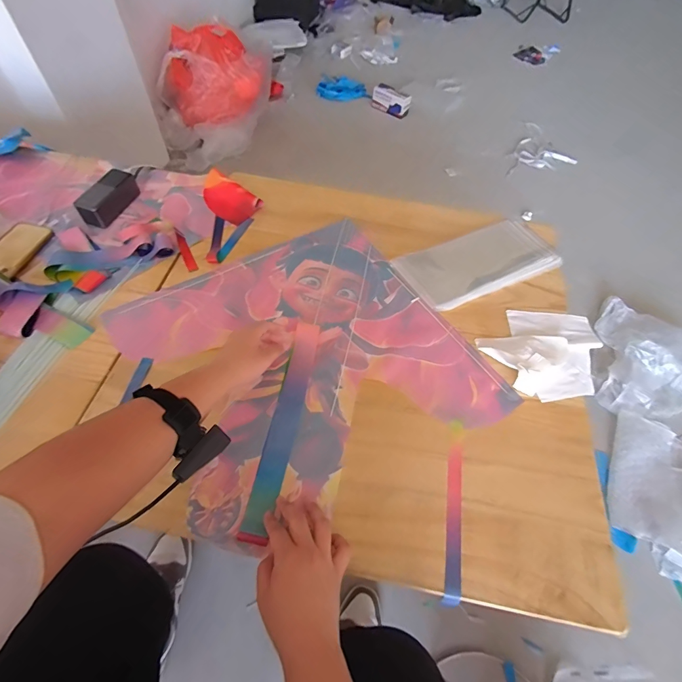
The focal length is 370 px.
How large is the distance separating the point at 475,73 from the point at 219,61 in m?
1.596

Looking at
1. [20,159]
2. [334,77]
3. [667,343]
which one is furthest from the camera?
[334,77]

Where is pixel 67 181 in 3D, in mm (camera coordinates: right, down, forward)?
(-617, -360, 832)

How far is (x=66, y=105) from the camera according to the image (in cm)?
135.2

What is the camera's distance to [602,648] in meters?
0.820

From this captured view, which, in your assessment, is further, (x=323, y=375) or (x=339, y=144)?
(x=339, y=144)

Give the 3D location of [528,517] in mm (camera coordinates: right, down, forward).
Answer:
(259, 244, 511)

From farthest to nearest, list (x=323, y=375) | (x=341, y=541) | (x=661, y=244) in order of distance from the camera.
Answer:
(x=661, y=244) > (x=323, y=375) > (x=341, y=541)

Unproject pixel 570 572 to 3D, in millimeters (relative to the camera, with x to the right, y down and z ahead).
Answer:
(297, 299, 478)

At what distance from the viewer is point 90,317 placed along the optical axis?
64.1cm

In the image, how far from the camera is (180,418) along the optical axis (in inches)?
16.13

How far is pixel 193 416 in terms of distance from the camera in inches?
16.78

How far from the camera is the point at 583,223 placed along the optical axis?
1755 millimetres

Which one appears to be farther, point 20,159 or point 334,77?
point 334,77

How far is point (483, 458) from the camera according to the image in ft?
1.816

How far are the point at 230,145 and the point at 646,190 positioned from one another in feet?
6.526

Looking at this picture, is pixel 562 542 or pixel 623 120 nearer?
pixel 562 542

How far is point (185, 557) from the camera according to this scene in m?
0.861

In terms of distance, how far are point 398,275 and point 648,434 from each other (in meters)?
0.923

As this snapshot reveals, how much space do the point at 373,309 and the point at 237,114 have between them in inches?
59.92

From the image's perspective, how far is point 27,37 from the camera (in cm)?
127.5

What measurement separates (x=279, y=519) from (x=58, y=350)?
1.459 feet

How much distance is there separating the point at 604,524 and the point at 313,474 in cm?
40.5
